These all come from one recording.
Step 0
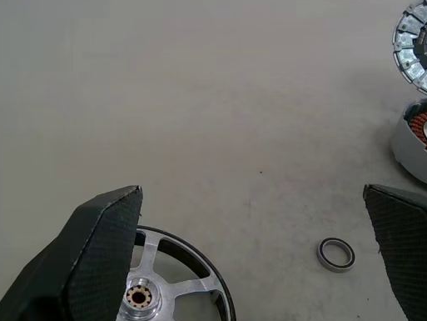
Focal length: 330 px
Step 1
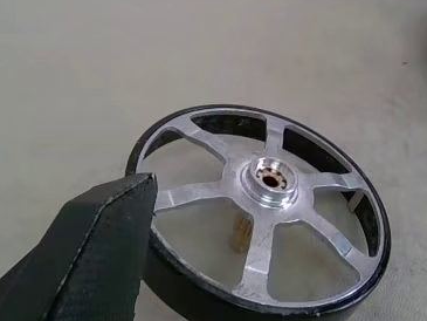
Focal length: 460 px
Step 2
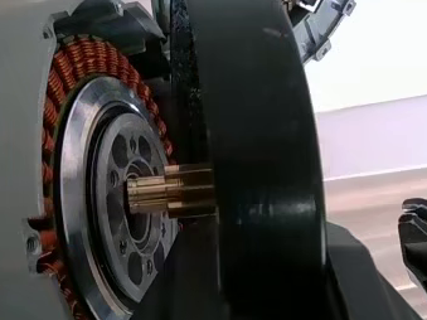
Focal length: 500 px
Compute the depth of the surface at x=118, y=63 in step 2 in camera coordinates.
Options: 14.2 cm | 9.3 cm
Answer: 14.2 cm
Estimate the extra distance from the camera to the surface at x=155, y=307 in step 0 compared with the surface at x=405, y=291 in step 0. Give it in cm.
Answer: 2.4 cm
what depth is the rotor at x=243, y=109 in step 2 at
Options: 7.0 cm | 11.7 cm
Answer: 7.0 cm
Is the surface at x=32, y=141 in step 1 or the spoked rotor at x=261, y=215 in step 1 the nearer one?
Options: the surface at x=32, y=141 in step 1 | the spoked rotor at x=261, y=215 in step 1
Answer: the spoked rotor at x=261, y=215 in step 1
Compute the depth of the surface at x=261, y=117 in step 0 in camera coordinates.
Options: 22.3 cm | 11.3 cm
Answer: 22.3 cm
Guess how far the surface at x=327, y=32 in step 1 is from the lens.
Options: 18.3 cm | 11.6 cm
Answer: 18.3 cm
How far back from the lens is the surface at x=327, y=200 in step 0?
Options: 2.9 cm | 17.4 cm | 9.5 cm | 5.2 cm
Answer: 17.4 cm
